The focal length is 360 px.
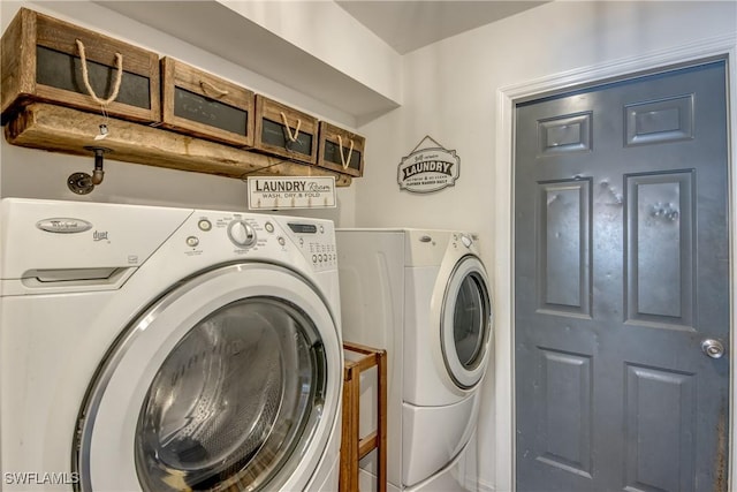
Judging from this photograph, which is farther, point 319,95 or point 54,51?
point 319,95

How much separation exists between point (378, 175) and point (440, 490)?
1.63m

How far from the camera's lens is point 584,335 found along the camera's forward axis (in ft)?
5.32

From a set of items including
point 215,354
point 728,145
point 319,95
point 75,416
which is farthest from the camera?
point 319,95

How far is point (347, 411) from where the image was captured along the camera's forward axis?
1.19m

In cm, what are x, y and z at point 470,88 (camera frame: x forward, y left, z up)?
(190, -54, 83)

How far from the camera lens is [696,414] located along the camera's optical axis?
4.56 ft

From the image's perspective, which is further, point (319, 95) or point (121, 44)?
point (319, 95)

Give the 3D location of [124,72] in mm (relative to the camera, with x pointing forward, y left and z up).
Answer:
(1007, 677, 484)

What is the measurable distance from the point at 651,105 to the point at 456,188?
0.86 meters

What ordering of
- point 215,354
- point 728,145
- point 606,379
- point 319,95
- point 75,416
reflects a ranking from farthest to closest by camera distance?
1. point 319,95
2. point 606,379
3. point 728,145
4. point 215,354
5. point 75,416

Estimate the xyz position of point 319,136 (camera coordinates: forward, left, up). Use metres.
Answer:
(1.64, 0.22, 0.49)

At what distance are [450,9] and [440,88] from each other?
0.37m

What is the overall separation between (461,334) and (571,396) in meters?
0.61

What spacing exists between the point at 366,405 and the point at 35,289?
114 cm

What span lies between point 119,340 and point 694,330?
1856 millimetres

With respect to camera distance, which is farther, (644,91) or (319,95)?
(319,95)

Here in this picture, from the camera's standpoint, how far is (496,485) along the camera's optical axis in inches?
69.1

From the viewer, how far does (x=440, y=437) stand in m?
1.43

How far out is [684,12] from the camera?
1390 millimetres

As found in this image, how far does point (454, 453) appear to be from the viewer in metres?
1.57

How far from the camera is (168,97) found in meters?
1.09

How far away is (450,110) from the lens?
77.5 inches
